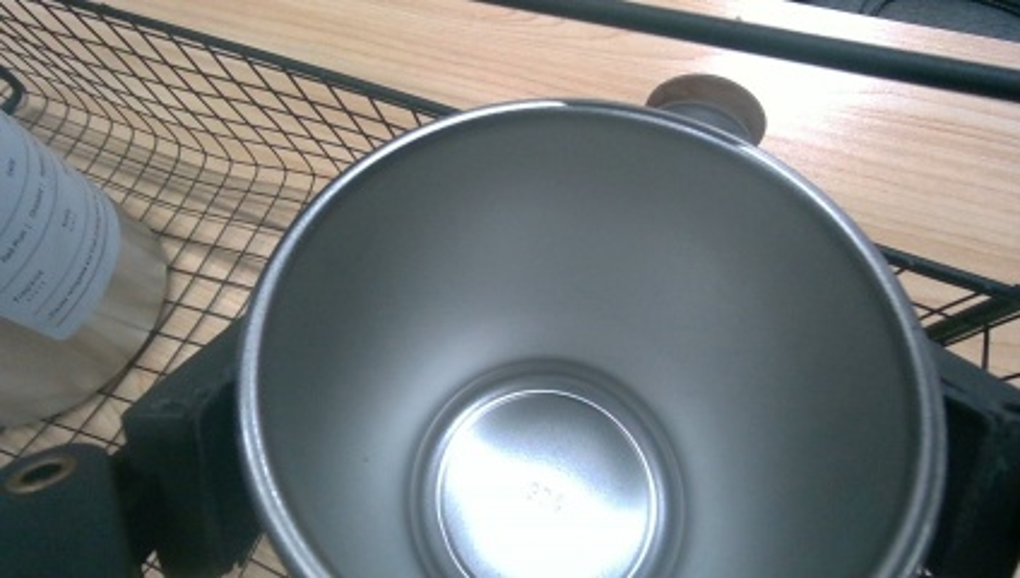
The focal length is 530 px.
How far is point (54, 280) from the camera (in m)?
0.149
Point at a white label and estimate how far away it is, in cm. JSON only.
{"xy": [58, 215], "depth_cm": 15.1}
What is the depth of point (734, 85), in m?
0.228
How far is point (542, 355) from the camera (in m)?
0.111
